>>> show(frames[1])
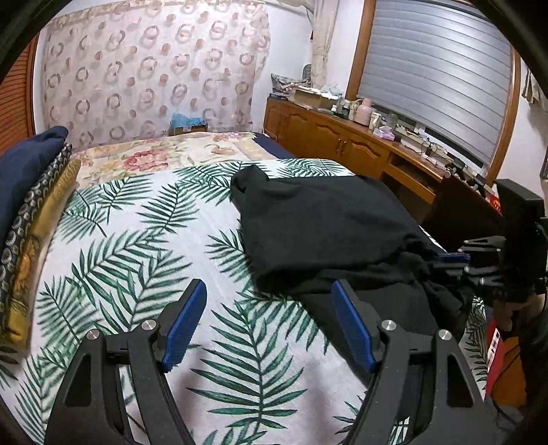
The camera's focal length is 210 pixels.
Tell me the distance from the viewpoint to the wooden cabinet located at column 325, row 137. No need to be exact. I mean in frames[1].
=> About 154 centimeters from the camera.
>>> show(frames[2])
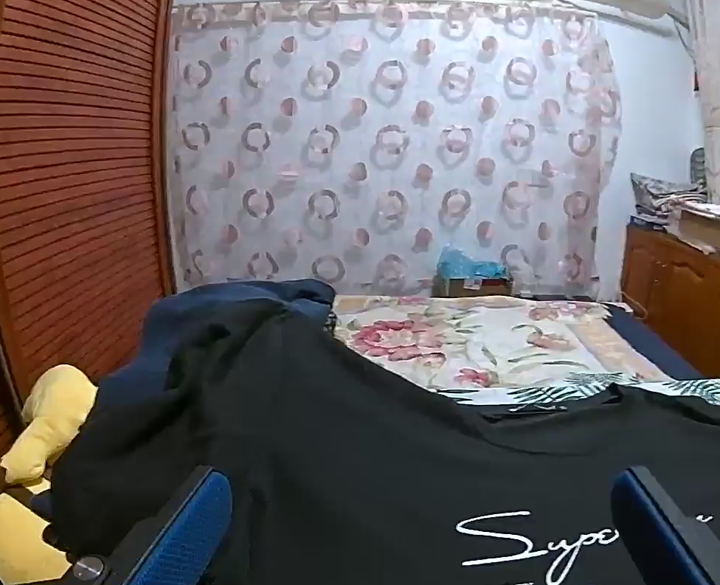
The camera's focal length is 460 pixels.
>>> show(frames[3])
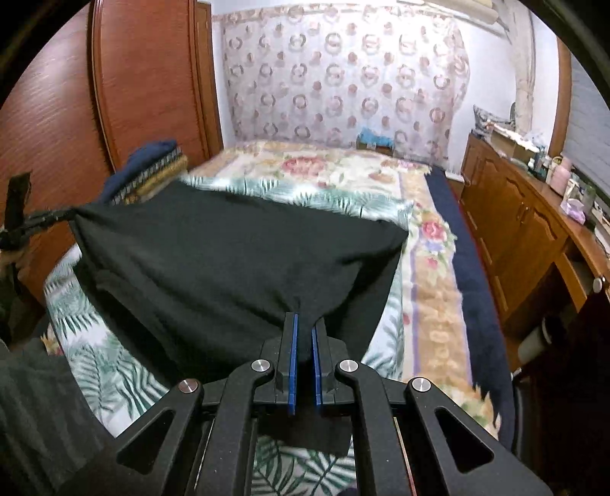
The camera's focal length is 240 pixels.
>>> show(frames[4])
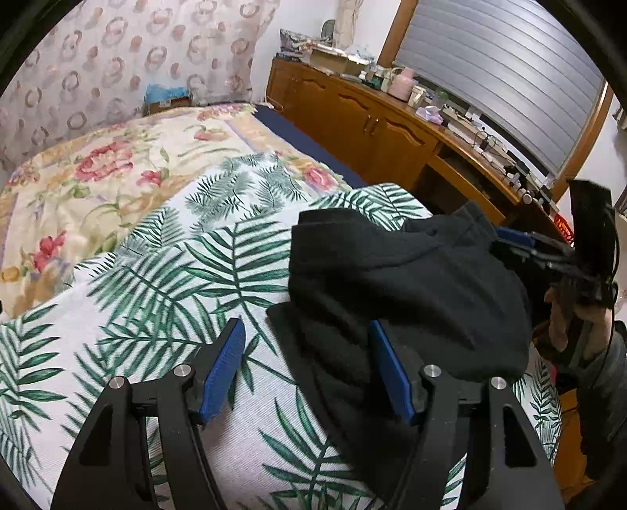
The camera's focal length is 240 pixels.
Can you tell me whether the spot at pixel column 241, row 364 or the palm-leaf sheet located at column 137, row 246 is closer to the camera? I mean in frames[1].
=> Going with the spot at pixel column 241, row 364.
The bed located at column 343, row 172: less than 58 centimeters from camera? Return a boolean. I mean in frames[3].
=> false
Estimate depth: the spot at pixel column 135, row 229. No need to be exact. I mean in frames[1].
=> It's about 21 centimeters away.
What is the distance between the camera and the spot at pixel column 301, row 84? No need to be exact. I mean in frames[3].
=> About 178 centimeters from the camera.
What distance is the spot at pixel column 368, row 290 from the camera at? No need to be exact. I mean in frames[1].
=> Maybe 19 centimeters.
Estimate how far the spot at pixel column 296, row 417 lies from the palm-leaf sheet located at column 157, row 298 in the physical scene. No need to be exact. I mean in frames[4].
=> I get 11 centimeters.
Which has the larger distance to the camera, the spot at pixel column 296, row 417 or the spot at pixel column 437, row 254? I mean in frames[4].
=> It would be the spot at pixel column 437, row 254.
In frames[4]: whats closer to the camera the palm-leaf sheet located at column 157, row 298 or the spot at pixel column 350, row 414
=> Closer: the spot at pixel column 350, row 414
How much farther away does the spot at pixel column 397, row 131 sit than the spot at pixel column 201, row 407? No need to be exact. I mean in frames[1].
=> 124 centimeters behind.
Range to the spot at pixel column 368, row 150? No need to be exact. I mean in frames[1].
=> Maybe 127 centimeters.
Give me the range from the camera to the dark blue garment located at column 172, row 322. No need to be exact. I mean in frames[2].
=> Estimated at 37 centimeters.
